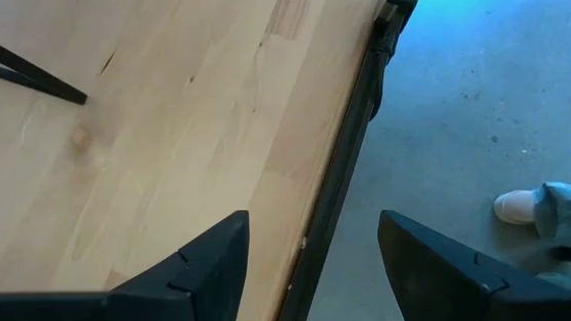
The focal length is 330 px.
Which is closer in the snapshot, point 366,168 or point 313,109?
point 313,109

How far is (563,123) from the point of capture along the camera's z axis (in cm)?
115.7

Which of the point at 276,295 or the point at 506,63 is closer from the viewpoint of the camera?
the point at 276,295

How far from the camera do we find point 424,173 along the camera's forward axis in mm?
1117

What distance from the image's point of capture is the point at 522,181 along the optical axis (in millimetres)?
1105

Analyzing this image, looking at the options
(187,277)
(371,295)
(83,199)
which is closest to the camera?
(187,277)

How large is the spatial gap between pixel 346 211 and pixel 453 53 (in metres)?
0.72

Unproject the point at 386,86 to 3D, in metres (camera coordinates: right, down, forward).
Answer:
(0.365, -0.267, 1.197)

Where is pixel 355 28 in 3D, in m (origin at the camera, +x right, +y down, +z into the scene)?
(0.070, -0.133, 0.335)

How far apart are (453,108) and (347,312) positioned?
0.79 m

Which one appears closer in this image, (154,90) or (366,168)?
(154,90)

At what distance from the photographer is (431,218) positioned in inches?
42.34

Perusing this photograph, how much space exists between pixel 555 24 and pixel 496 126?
48.8 centimetres

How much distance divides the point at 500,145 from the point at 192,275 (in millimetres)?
1324

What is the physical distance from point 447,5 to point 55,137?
1404 millimetres

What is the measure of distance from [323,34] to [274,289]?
0.25 metres

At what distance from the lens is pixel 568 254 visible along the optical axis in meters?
1.00

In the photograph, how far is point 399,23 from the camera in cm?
28.7

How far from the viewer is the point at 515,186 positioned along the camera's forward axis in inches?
43.35

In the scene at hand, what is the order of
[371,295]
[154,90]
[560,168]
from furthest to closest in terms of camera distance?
[560,168] → [371,295] → [154,90]

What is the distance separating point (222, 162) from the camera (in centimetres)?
30.1

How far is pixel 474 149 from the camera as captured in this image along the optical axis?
113.9cm

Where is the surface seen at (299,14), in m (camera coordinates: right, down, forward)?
(0.014, -0.148, 0.338)
